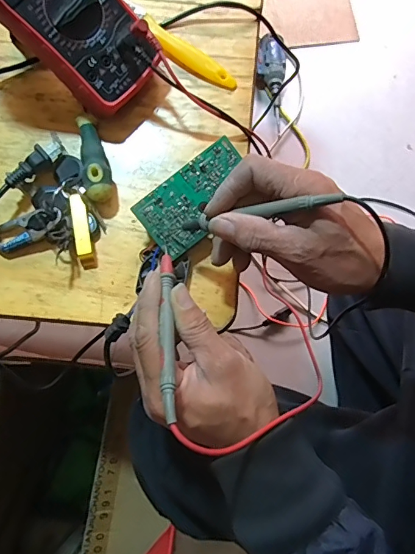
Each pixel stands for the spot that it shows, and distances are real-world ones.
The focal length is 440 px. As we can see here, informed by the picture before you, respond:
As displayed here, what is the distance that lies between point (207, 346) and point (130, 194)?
0.545ft

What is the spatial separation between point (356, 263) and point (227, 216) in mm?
94

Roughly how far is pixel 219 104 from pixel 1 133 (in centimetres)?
20.5

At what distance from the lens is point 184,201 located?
0.359 metres

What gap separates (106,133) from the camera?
40.5 cm

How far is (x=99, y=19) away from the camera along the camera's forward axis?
1.169ft

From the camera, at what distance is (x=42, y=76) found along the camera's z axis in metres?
0.414

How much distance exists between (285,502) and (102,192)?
272 millimetres

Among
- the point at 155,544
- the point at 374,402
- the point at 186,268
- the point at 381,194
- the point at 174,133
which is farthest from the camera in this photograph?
the point at 381,194

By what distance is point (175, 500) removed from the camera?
388 mm

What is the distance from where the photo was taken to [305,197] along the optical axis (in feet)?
0.931

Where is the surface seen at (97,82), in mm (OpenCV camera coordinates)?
(-94, -166, 366)

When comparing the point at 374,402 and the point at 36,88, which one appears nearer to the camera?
the point at 36,88

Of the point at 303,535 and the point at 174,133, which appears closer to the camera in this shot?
the point at 303,535

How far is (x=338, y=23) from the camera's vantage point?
3.453 feet

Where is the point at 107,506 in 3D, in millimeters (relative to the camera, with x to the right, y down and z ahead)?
(-120, 277, 549)

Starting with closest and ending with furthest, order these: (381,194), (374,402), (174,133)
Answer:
(174,133)
(374,402)
(381,194)

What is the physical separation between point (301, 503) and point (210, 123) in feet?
1.052

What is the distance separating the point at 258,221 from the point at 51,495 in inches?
24.84

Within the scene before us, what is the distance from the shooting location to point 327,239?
11.31 inches

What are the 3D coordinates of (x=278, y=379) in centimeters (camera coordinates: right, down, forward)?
(14.5, 20.6, 89.5)

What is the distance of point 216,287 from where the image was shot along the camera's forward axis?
375mm
